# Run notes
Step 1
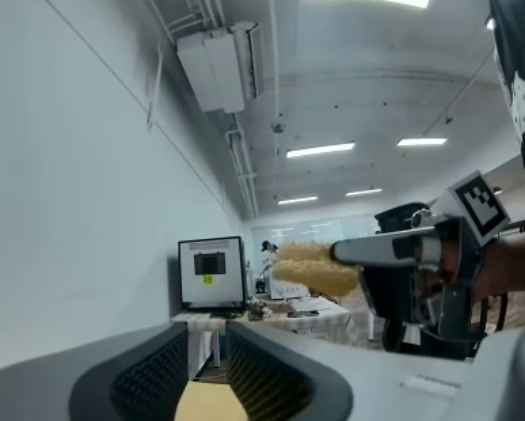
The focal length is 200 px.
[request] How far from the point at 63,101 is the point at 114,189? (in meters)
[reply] approx. 0.47 m
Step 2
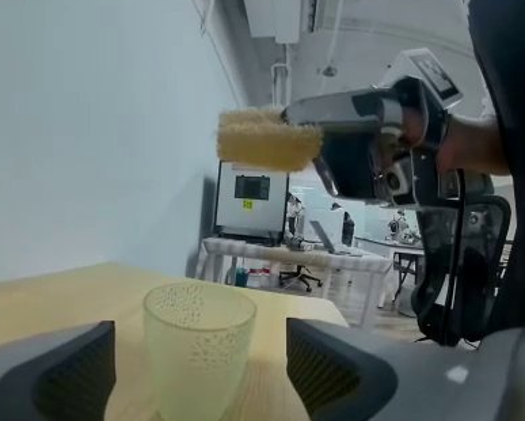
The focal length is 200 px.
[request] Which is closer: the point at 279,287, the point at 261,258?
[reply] the point at 261,258
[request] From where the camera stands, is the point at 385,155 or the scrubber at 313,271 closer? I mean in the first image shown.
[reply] the scrubber at 313,271
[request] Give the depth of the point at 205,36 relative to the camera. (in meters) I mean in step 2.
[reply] approx. 1.12 m
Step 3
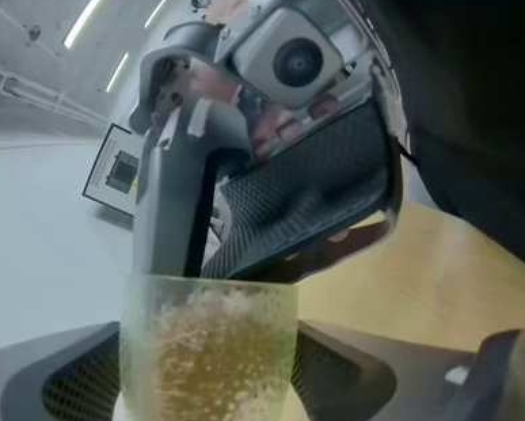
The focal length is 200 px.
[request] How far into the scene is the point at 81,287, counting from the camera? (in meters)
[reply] approx. 0.46 m
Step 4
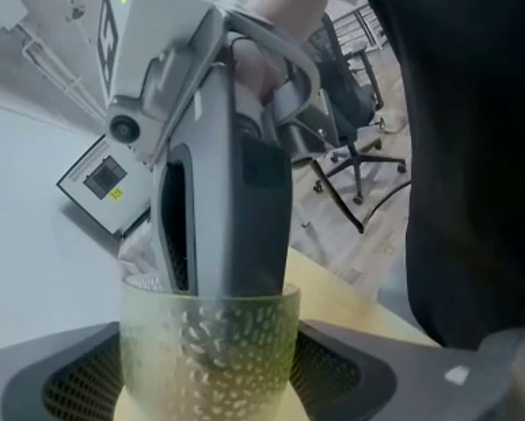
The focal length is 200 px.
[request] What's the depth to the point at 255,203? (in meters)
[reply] approx. 0.08 m
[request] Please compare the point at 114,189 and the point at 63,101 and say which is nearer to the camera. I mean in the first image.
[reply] the point at 63,101
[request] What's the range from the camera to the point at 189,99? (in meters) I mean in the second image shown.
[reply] approx. 0.97 m
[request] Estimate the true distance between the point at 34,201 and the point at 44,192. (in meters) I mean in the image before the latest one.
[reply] approx. 0.17 m
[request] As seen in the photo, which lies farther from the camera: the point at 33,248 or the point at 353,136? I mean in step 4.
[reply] the point at 353,136
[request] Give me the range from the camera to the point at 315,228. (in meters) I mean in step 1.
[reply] approx. 6.23 m
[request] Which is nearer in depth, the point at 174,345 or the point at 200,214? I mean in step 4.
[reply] the point at 174,345
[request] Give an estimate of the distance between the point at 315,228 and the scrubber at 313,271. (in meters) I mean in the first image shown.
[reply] approx. 6.24 m
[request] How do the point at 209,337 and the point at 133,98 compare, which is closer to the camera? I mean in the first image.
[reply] the point at 133,98
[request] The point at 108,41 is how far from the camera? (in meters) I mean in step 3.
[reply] approx. 3.24 m
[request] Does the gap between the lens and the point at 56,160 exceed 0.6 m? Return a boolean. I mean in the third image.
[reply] true
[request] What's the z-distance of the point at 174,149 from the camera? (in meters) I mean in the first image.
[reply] approx. 1.70 m
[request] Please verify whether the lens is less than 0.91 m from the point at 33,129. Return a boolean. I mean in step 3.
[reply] false
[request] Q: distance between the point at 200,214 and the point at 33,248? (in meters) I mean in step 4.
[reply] approx. 0.85 m
